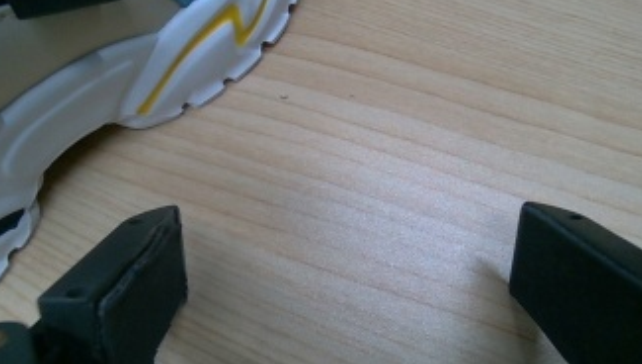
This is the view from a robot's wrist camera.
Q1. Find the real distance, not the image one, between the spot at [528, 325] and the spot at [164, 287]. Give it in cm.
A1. 8.1 cm

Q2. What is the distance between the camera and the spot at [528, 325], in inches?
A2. 3.9 in

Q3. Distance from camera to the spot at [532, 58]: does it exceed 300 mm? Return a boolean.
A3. False

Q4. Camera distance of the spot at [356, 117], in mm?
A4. 130 mm

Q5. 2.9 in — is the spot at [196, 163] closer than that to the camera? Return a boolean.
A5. False

